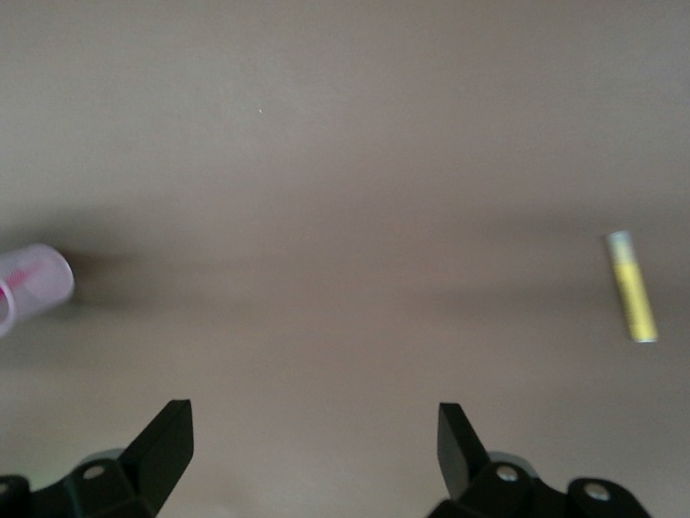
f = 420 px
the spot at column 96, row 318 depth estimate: 58.0 centimeters.
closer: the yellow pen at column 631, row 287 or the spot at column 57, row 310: The yellow pen at column 631, row 287.
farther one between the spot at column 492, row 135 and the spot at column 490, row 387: The spot at column 490, row 387.
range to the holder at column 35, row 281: 49.7 centimeters.
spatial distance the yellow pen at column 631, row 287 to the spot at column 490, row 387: 19.5 centimeters.
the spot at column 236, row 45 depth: 45.2 centimeters.
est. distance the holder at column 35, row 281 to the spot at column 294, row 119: 36.8 centimeters.
